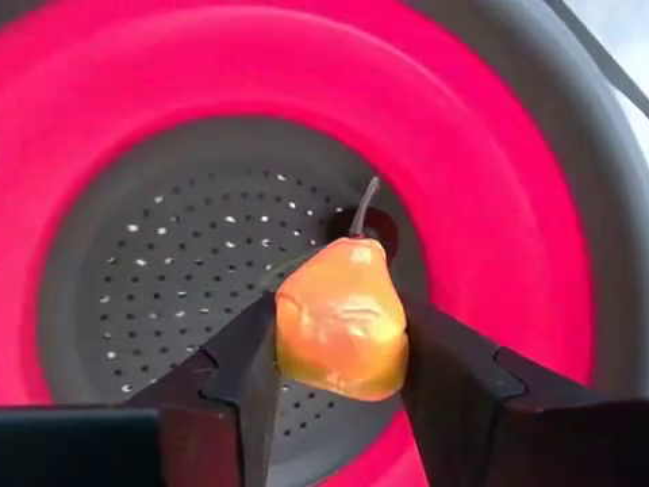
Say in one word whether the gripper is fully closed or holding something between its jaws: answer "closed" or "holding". holding
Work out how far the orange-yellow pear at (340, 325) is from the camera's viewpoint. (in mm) 87 millimeters
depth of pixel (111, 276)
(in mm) 145 millimeters
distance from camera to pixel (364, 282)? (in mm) 94 millimeters
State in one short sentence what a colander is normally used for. It is used for draining water from food or rinsing it.
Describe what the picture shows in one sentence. A gripper with dark jaws holds a shiny orange-yellow fruit or pepper with a thin stem above a pink-red and grey colander.
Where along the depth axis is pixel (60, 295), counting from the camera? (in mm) 134 millimeters
